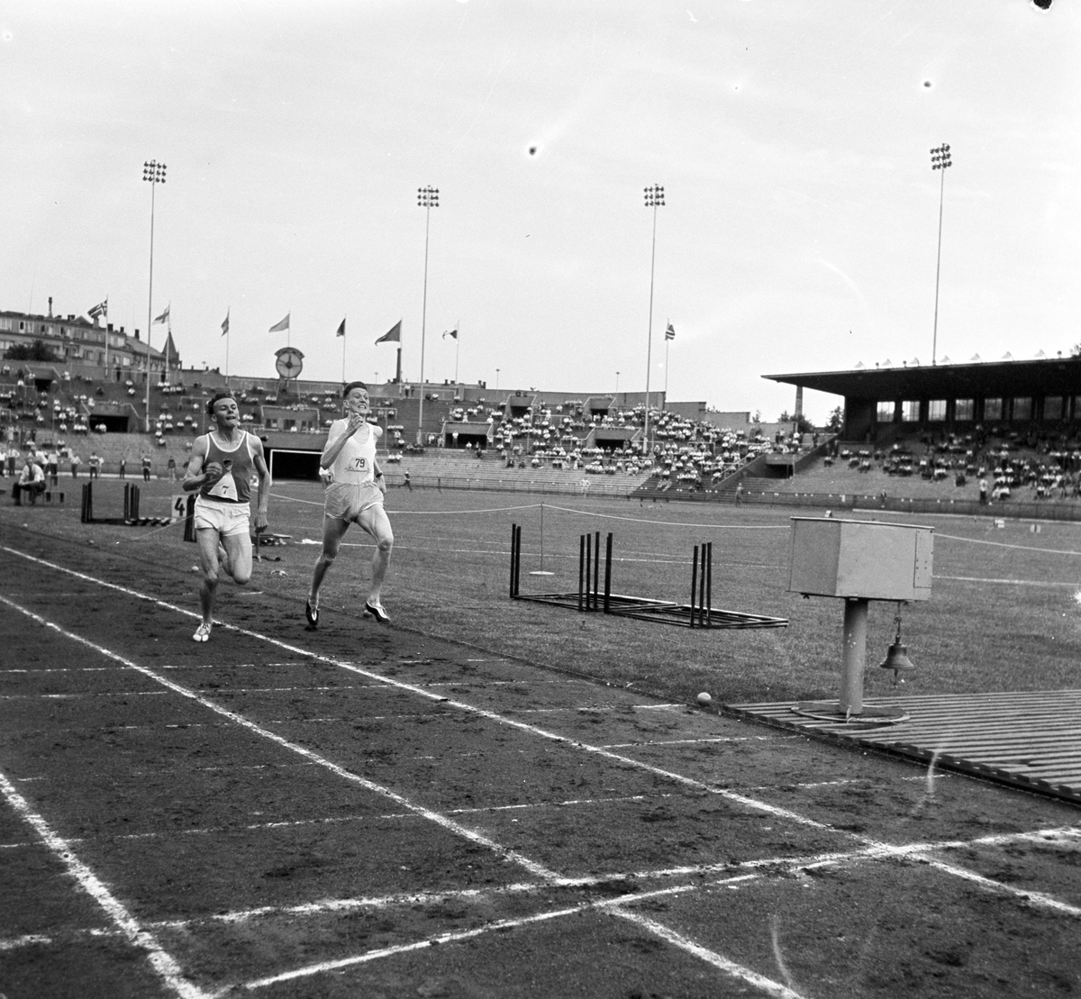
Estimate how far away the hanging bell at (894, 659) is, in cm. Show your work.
Endpoints: (898, 634), (893, 685)
Real size ≈ 41.7 cm
Size in the image = √((898 − 893)² + (685 − 634)²) = 51 px
Focal length ≈ 1220 px
Distance = focal length × real size ÷ size in the image = 1220 × 41.7 ÷ 51 = 997.5 cm
